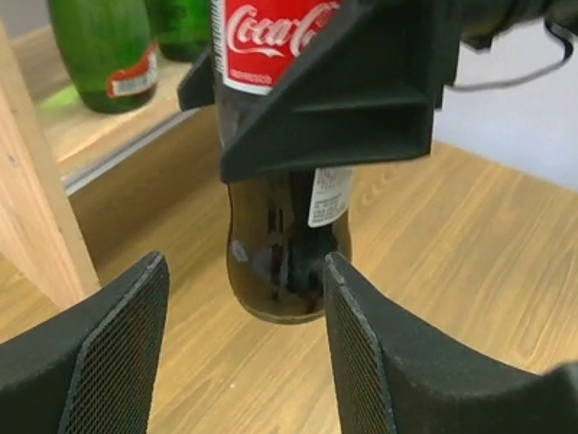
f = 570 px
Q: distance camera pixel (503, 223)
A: ~0.628 m
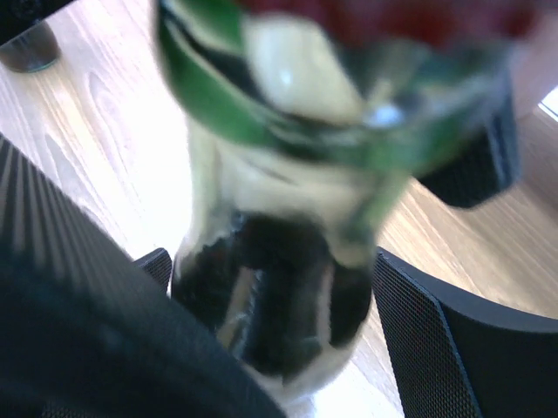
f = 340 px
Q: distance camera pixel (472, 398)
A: ~0.069 m
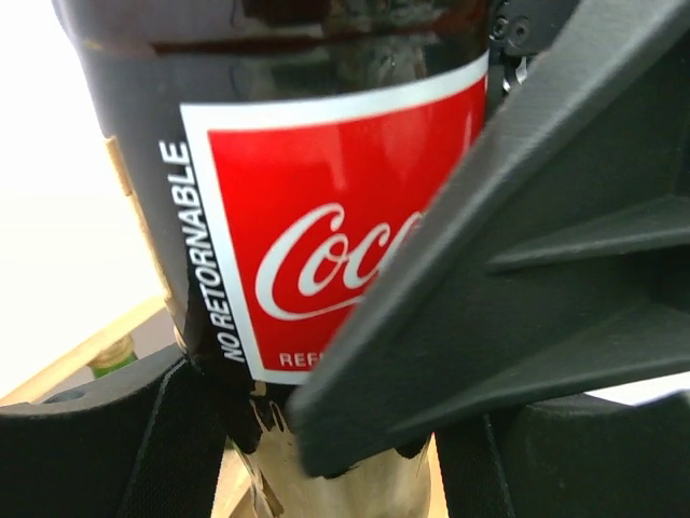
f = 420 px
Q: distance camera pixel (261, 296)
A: ~0.065 m
